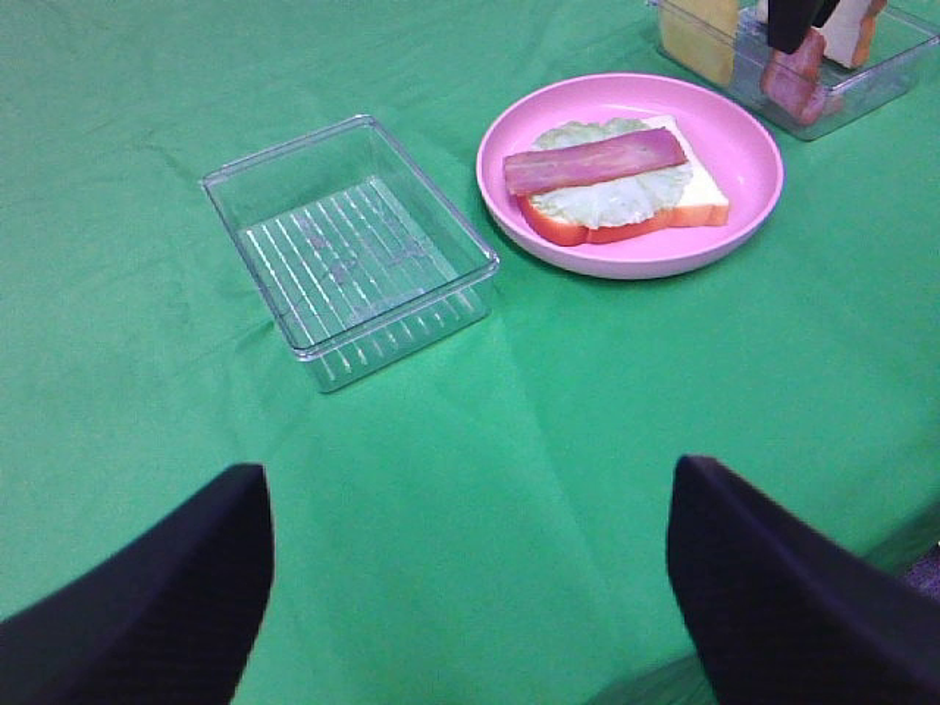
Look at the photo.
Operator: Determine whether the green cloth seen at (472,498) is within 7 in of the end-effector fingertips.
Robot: Nope
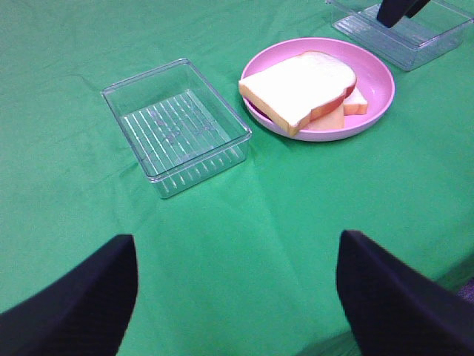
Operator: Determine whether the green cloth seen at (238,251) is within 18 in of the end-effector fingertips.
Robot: Yep
